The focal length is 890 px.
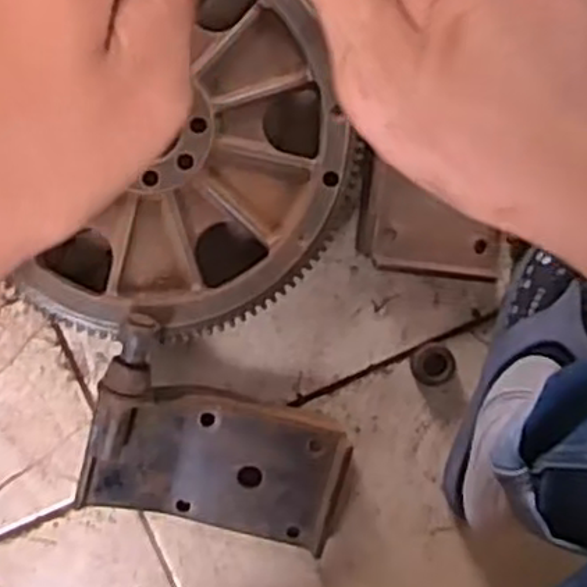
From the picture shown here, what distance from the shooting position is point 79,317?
665mm

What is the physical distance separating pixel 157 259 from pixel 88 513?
0.219 m

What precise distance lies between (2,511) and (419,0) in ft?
2.044

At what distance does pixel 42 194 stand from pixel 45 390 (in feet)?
1.764

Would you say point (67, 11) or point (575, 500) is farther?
point (575, 500)

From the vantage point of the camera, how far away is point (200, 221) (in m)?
0.675

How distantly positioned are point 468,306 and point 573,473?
10.13 inches

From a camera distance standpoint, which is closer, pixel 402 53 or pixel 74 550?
pixel 402 53

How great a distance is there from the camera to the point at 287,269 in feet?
2.215

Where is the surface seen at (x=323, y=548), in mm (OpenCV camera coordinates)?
(23, 207, 731)

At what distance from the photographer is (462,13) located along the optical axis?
18.9 cm

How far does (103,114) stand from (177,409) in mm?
510

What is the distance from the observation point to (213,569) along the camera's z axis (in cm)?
72.8

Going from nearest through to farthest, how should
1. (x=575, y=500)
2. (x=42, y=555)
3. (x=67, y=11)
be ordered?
(x=67, y=11) < (x=575, y=500) < (x=42, y=555)

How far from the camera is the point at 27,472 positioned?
2.322ft

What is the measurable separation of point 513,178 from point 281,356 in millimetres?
526

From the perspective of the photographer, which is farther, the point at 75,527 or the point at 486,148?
the point at 75,527

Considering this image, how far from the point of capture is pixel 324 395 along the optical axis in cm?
72.9

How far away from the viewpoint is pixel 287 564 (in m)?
0.729

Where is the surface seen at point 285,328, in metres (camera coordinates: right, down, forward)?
(-0.008, 0.028, 0.723)

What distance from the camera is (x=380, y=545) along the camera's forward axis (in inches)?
28.87

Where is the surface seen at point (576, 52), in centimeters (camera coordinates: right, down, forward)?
(6.2, -5.3, 19.8)

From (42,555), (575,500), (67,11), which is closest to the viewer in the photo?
(67,11)
